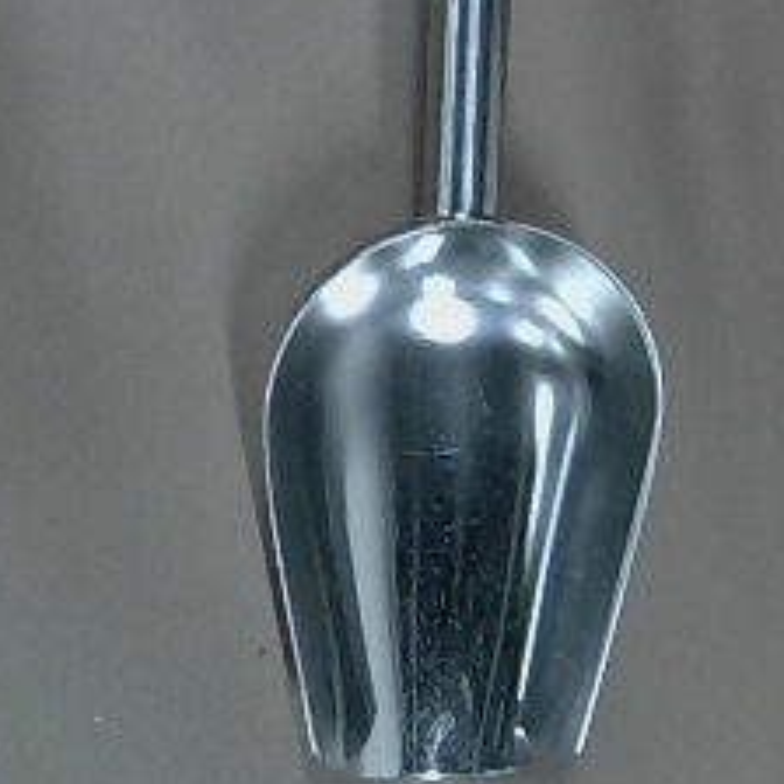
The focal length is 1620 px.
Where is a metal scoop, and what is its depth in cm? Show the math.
Location: (463, 397)
Edges: (316, 292), (628, 292)
Size in pixels = 628 − 316 = 312 px
True size ≈ 7.3 cm
Distance = focal length × true size ÷ size in pixels = 1620 × 7.3 ÷ 312 = 37.9 cm
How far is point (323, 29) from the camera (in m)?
0.422
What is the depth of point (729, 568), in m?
0.432
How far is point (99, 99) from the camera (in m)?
0.416
